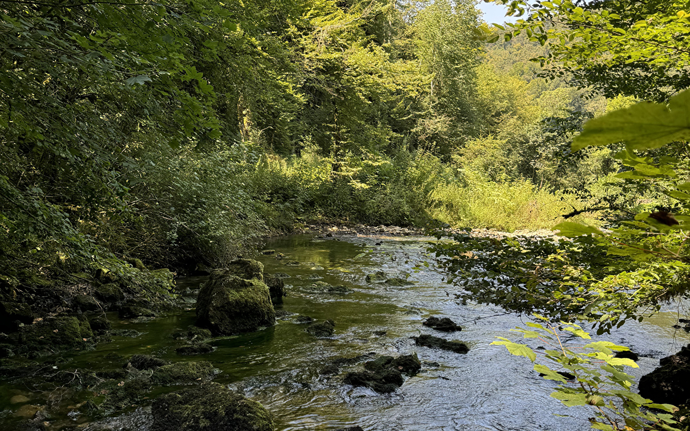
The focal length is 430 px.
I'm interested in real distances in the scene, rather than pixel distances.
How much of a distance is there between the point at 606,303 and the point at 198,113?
11.0ft

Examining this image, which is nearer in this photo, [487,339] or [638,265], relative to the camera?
[638,265]

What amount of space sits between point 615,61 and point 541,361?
4149 millimetres

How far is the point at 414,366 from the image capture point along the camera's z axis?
580 cm

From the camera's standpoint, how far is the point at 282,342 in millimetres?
6621

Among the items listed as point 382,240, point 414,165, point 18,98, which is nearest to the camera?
point 18,98

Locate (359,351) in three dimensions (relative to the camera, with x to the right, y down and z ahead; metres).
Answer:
(0.21, 2.02, 6.33)

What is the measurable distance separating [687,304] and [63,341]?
37.2 feet

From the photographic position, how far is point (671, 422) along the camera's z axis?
5.24 ft

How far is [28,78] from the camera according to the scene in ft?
11.1

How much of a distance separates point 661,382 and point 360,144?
20189 mm

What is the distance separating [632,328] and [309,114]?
2431cm

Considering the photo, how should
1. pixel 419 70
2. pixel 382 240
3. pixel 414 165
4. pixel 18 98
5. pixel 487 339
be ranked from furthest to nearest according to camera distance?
1. pixel 419 70
2. pixel 414 165
3. pixel 382 240
4. pixel 487 339
5. pixel 18 98

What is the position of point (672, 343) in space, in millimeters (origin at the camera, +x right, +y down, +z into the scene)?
(5244, 2055, 6820)

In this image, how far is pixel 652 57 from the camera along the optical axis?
3.34 meters

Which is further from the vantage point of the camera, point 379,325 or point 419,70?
point 419,70

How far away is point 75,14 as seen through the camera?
323 centimetres

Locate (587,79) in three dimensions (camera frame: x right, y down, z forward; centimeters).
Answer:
(307, -172, 539)

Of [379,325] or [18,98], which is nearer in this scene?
[18,98]

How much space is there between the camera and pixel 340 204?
22.2 meters

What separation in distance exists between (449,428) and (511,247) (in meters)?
2.04

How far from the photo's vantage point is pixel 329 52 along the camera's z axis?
739 inches

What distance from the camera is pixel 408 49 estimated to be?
123ft
